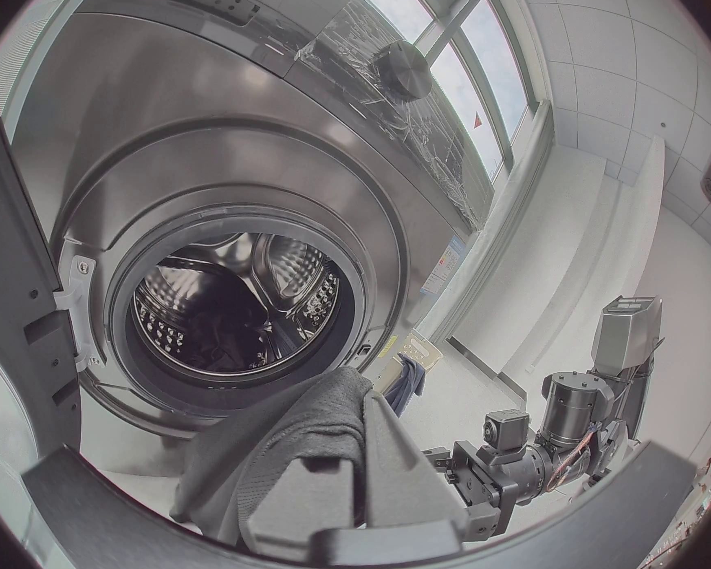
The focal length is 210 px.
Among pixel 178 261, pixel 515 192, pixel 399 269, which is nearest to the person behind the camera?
pixel 399 269

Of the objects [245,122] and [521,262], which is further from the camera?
[521,262]

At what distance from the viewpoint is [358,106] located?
14.5cm

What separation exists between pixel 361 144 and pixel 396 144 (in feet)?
0.13

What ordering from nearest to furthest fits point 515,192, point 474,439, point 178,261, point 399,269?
point 399,269
point 178,261
point 474,439
point 515,192

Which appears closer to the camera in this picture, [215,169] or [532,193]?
[215,169]

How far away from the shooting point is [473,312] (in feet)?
7.26

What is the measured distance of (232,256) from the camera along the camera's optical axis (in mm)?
429

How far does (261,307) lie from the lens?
1.763 feet

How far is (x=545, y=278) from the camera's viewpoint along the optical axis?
1.73 meters

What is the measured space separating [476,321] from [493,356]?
43.7cm

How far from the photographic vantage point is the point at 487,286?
214.4 centimetres

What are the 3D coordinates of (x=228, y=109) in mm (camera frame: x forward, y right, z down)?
(105, -88, -121)

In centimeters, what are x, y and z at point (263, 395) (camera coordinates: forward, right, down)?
(31.8, -15.5, 19.0)

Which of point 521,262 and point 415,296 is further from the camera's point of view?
point 521,262

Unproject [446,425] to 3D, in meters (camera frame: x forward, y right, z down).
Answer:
(0.970, 0.495, 0.771)

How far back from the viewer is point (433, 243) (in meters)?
0.30

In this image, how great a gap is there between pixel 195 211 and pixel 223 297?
1.285 ft

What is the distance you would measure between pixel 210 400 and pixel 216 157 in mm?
328

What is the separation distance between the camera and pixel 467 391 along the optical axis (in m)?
1.45

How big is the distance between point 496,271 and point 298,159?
252.7cm

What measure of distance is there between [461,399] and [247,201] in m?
1.69

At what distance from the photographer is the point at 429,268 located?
0.33 m
